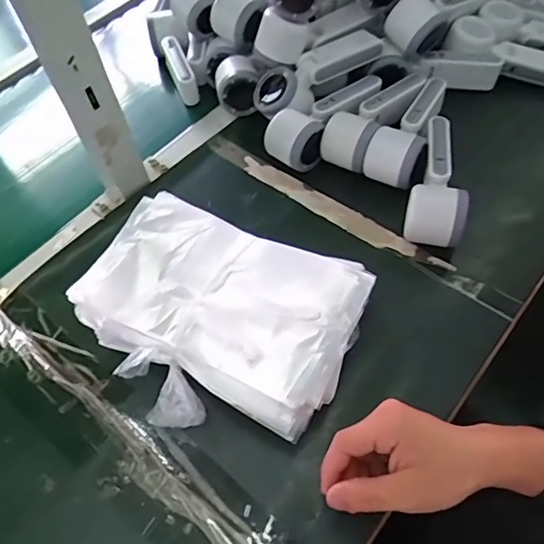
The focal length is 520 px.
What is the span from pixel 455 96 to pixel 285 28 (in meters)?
0.24

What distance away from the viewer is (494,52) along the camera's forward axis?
0.66 meters

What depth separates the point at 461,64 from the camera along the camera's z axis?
25.26 inches

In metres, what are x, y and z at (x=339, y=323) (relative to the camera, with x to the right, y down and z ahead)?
(0.059, 0.045, 0.450)

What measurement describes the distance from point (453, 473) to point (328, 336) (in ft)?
0.46

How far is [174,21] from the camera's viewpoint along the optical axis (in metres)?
0.70

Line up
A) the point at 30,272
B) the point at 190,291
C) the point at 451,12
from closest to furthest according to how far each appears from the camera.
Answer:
the point at 190,291
the point at 30,272
the point at 451,12

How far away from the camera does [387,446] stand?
0.37 meters

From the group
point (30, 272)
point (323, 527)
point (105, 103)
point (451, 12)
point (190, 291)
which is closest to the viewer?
point (323, 527)

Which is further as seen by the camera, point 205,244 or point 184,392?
point 205,244

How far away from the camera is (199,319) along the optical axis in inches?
17.28

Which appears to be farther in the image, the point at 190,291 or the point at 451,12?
the point at 451,12

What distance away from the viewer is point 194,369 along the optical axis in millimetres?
432

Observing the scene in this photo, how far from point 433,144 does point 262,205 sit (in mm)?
198

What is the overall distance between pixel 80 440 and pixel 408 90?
1.740ft

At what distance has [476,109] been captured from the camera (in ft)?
2.19

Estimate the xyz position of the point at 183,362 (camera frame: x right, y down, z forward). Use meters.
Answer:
(-0.074, 0.076, 0.436)

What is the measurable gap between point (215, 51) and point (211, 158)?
145mm

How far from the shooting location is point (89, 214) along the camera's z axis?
59.8cm

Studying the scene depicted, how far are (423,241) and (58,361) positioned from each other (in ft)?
1.24

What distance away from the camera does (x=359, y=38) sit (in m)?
0.62

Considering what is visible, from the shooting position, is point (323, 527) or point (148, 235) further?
point (148, 235)

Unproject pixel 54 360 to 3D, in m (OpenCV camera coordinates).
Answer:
(-0.206, 0.084, 0.490)
